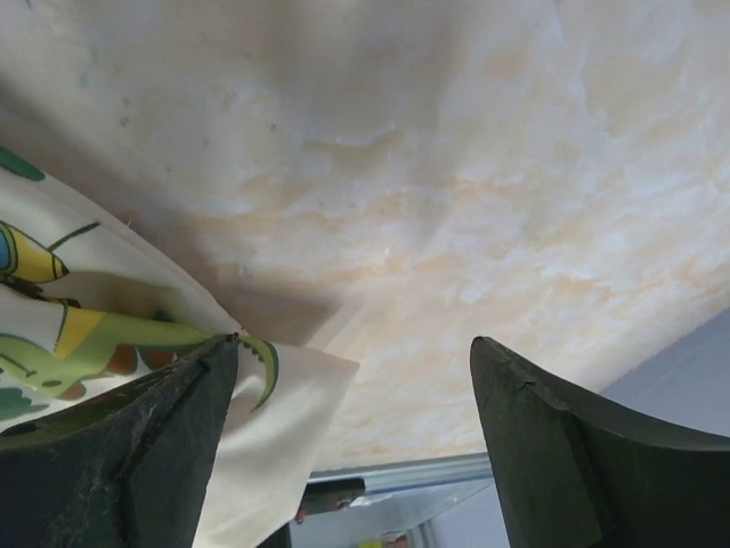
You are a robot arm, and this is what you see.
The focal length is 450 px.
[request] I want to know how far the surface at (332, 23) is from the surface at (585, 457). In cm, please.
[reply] 10.3
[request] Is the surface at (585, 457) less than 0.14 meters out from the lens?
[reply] yes
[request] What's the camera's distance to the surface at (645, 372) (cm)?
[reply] 35.6
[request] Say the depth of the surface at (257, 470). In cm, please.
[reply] 17.9
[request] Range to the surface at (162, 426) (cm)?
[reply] 9.2
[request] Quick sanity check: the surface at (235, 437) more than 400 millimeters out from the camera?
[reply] no
